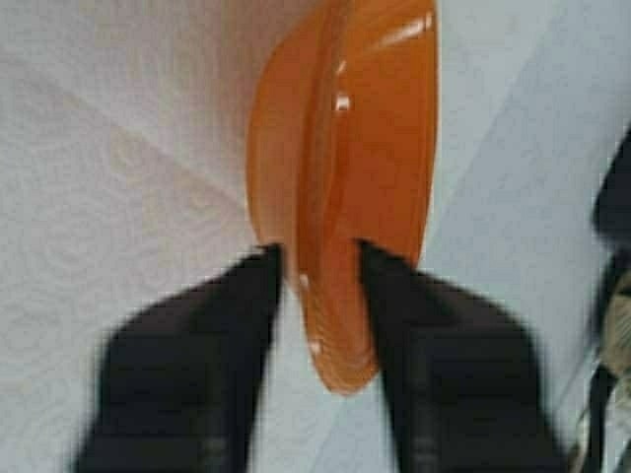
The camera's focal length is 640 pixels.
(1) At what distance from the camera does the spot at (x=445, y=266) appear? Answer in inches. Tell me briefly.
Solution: The spot at (x=445, y=266) sits 15 in from the camera.
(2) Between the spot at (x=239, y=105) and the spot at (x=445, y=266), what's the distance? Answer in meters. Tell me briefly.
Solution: As the crow flies, the spot at (x=239, y=105) to the spot at (x=445, y=266) is 0.19 m.
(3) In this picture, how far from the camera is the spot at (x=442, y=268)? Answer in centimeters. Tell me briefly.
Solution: The spot at (x=442, y=268) lies at roughly 37 cm from the camera.
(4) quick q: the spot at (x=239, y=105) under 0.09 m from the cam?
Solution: No.
